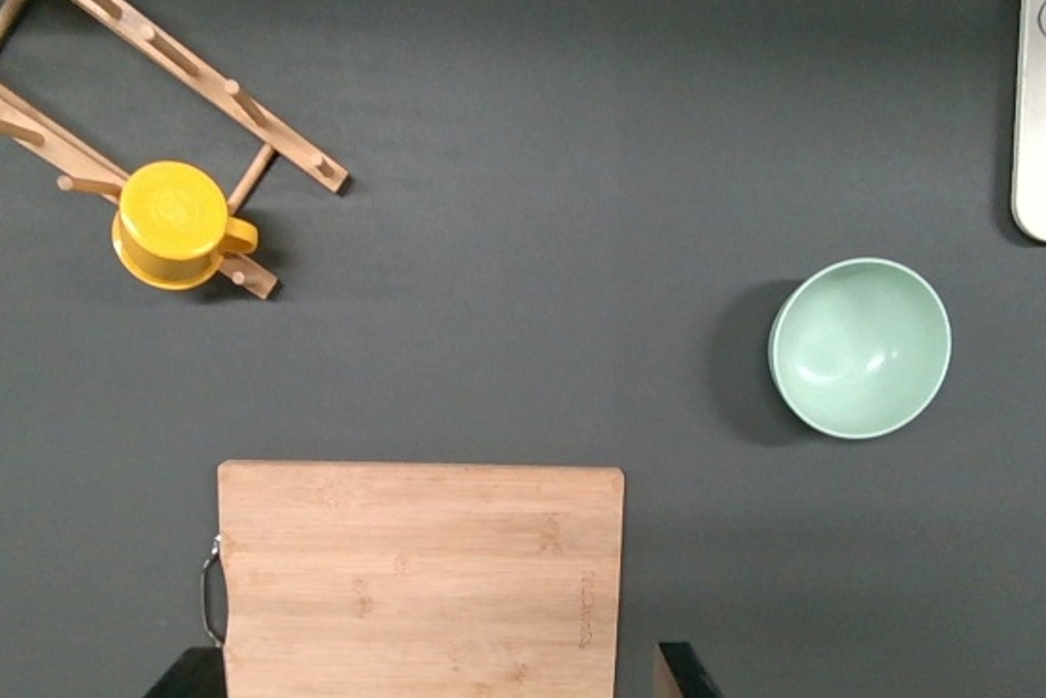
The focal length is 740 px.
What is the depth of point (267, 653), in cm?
61.9
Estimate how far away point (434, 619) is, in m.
0.61
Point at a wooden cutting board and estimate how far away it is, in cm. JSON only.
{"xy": [415, 600], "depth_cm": 61.2}
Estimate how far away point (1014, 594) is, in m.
0.63
